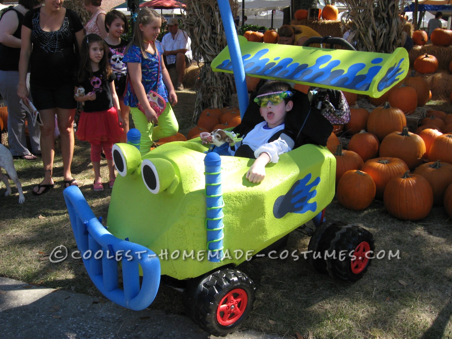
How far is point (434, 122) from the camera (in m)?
5.301
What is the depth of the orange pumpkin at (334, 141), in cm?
497.3
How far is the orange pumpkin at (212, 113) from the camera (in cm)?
648.4
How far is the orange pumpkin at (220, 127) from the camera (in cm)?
547.7
